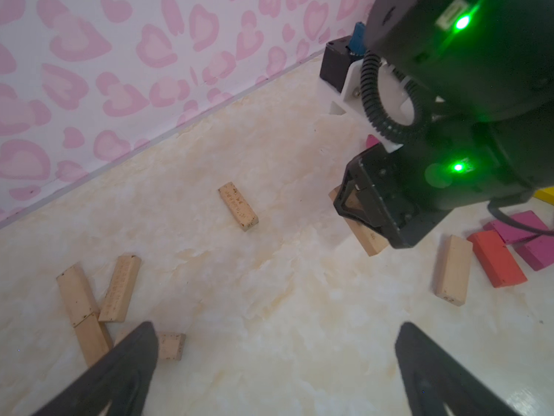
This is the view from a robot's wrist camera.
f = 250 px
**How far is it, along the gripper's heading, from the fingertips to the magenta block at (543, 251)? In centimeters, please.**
16.8 centimeters

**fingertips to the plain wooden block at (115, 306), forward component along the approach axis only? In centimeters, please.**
14.7 centimeters

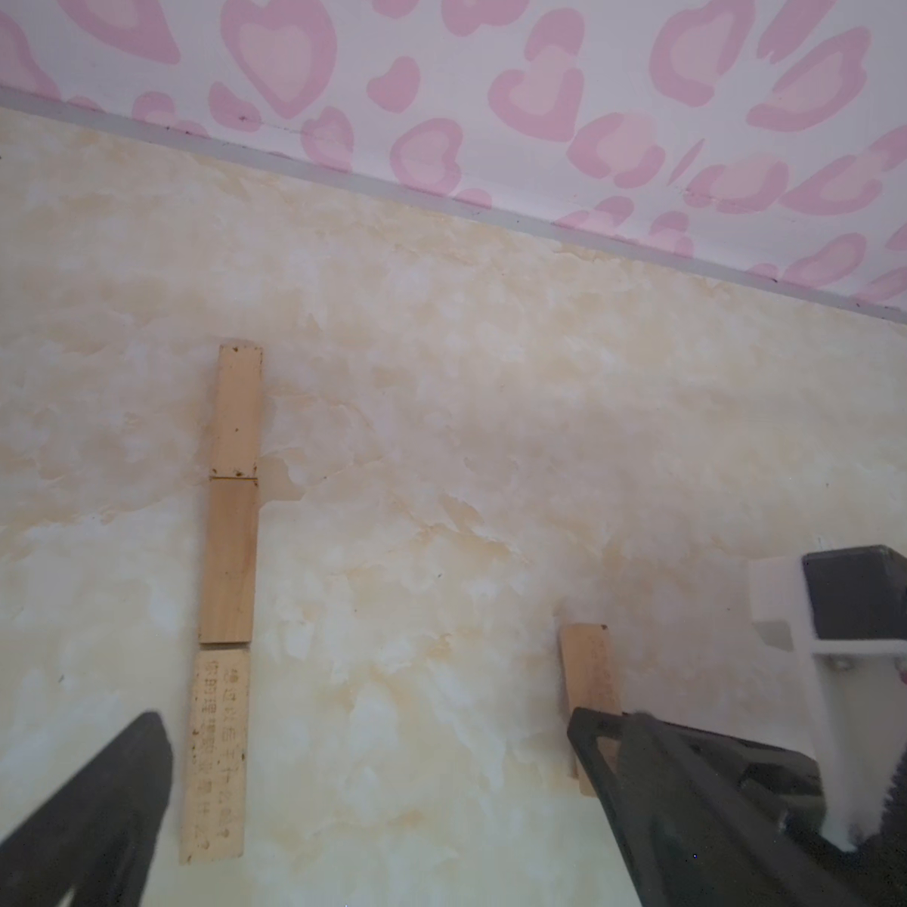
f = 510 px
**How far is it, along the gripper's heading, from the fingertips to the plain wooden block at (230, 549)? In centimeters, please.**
14.1 centimeters

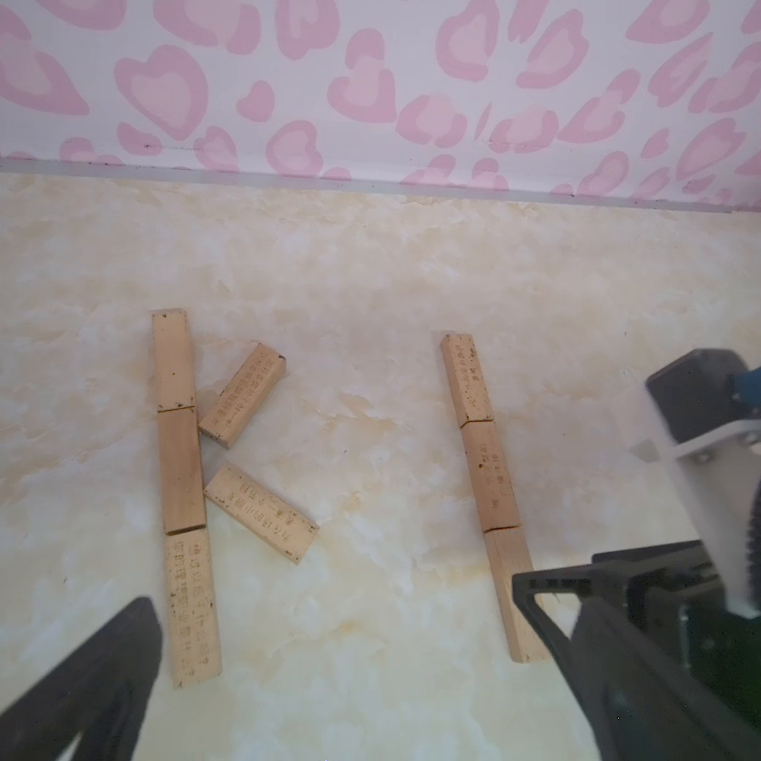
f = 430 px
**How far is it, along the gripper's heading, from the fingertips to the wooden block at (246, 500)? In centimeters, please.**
15.0 centimeters

